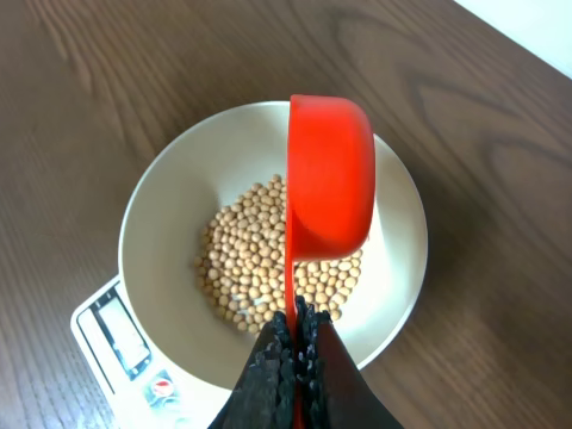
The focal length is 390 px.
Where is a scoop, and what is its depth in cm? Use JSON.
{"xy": [330, 141], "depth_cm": 10.6}
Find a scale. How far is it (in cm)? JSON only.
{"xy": [159, 398], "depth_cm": 26.1}
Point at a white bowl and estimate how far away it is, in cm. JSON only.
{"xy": [227, 154], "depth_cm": 26.3}
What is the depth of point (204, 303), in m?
0.256
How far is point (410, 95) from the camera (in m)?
0.355
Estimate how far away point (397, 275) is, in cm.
21.5
